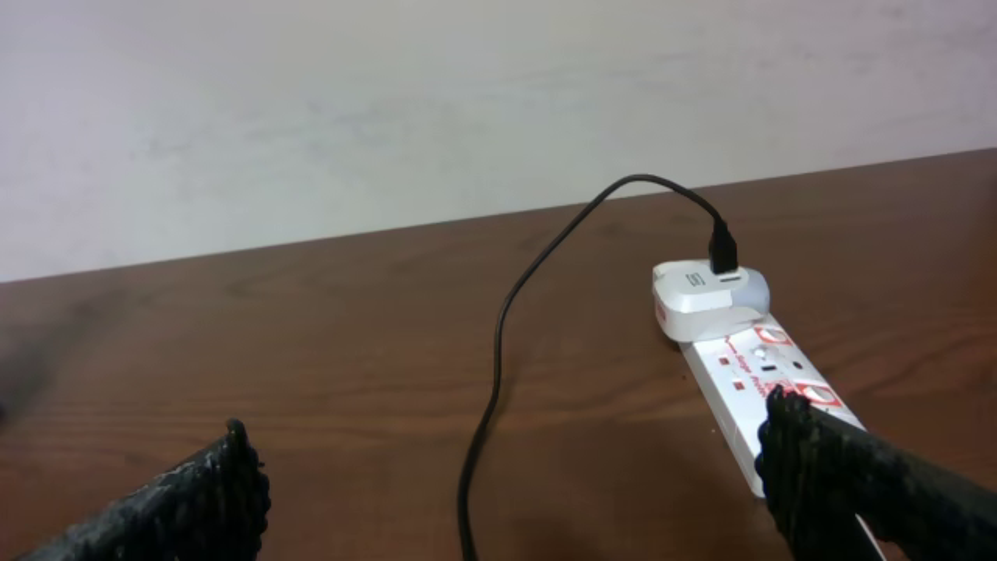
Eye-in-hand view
Q: How big is the sideways gap from the hand to the socket at (748, 366), and which way?
A) right 15.2 centimeters
B) left 15.2 centimeters
A: A) right 15.2 centimeters
Q: How far away along the pointing direction is the socket at (748, 366) from the gripper fingertips?
A) 67.8 centimeters
B) 18.3 centimeters
C) 9.5 centimeters
D) 35.2 centimeters
A: B) 18.3 centimeters
